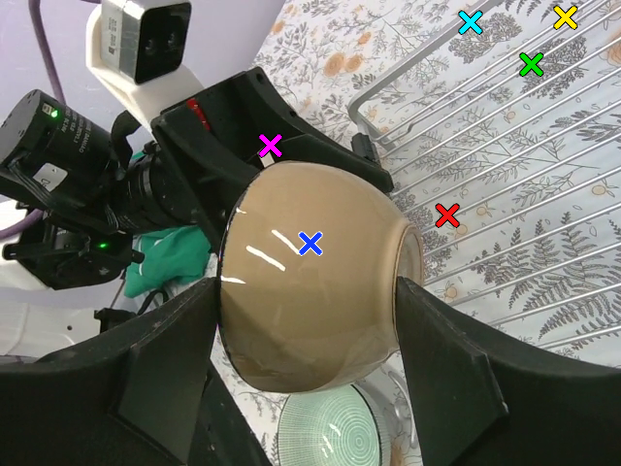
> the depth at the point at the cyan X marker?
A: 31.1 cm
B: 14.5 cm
A
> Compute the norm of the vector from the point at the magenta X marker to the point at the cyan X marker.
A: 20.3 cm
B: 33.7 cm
A
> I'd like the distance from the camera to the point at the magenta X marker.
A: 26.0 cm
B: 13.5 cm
A
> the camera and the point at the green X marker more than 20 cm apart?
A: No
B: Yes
B
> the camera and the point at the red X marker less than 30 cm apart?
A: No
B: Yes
A
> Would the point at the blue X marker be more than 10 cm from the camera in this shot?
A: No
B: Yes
B
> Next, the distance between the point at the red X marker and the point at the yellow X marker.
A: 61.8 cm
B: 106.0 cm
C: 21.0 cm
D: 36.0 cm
C
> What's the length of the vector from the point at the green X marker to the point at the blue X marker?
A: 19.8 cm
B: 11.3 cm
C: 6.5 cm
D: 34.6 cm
D
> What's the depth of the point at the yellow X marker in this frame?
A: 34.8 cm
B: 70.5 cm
A
